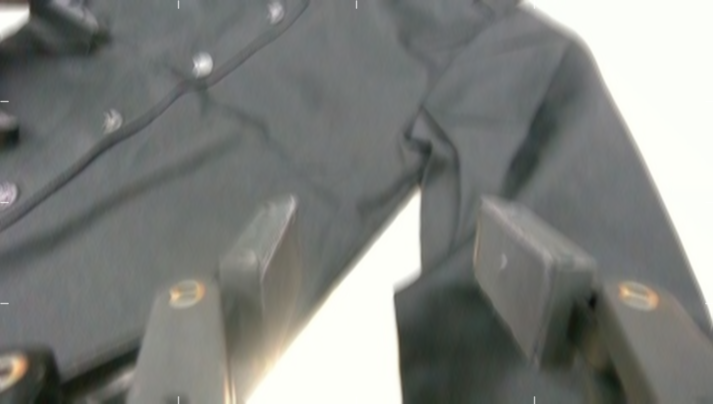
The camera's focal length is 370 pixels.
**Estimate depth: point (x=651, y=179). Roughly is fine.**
I'd estimate 6 inches.

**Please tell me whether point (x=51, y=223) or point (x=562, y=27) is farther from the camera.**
Point (x=562, y=27), by depth.

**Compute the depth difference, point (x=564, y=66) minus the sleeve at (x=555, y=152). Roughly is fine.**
2 inches more distance.

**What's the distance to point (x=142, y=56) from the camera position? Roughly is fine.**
It's 10 inches away.

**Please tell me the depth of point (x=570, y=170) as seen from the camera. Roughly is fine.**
Roughly 6 inches.

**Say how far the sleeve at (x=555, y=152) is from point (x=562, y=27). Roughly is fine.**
~5 inches

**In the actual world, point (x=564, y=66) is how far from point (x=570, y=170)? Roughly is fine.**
The distance is about 4 inches.

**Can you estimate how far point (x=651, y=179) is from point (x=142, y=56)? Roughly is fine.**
They're about 12 inches apart.

